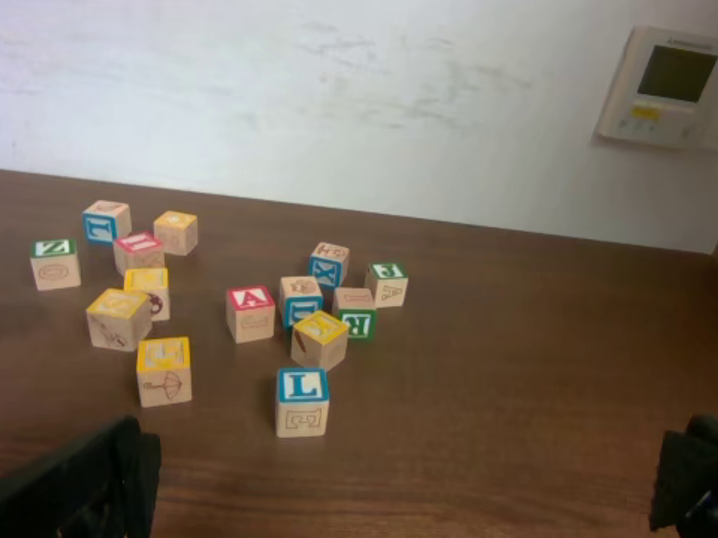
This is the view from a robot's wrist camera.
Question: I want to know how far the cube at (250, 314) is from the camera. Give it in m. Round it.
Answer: 0.37 m

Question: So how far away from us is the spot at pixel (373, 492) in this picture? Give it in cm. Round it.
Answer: 28 cm

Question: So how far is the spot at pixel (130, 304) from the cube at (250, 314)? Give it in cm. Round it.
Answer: 8 cm

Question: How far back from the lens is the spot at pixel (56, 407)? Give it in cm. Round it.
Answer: 30 cm

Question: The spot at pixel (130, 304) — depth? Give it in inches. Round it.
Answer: 14 in

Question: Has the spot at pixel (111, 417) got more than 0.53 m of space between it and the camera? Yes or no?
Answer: no

